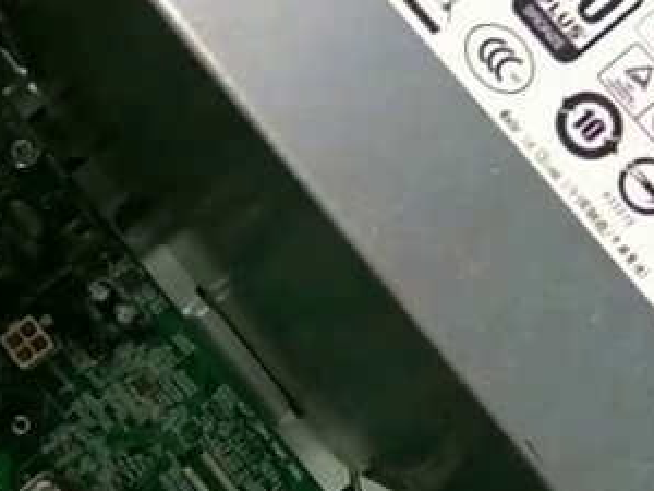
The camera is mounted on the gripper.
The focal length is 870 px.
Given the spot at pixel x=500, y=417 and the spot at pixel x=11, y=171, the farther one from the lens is the spot at pixel x=11, y=171.
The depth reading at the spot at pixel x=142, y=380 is 21cm.
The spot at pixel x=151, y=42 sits 10cm from the camera.
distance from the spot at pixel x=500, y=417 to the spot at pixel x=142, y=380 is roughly 15cm
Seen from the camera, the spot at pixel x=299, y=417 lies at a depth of 23cm.
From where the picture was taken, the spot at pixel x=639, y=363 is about 9cm away.
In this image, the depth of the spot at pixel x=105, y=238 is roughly 22cm.
